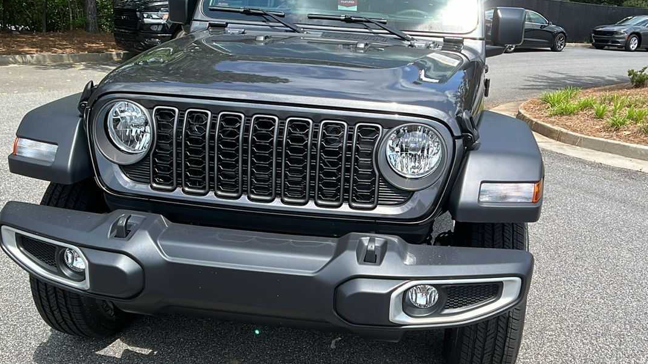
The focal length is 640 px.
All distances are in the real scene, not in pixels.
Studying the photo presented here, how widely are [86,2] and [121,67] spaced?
15.6 m

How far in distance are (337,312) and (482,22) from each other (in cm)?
209

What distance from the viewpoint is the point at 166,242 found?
6.90 ft

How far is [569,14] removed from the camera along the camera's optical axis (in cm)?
2874

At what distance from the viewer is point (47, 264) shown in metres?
2.33

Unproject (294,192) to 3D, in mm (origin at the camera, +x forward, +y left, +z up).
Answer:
(2290, 105, -39)

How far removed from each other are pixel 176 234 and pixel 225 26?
5.32 ft

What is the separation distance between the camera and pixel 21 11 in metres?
18.5

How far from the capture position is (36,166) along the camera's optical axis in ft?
8.12

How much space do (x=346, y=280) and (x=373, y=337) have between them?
1.01 ft

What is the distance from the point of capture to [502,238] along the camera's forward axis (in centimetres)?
242

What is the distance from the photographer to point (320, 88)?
2.26 metres

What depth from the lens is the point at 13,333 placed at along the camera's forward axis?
3.01 m

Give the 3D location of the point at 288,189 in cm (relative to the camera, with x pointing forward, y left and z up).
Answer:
(229, 13, -3)

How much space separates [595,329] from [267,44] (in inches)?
85.5

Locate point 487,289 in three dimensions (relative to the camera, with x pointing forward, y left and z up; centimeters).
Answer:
(218, -56, -37)

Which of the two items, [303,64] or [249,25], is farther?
[249,25]

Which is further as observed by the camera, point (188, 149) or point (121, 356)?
point (121, 356)

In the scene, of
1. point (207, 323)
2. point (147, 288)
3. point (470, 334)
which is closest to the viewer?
point (147, 288)

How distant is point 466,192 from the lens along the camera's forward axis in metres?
2.23

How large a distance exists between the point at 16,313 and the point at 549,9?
2838 centimetres

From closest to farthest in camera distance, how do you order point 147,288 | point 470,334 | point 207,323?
point 147,288
point 470,334
point 207,323

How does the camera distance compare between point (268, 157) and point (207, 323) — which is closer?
point (268, 157)
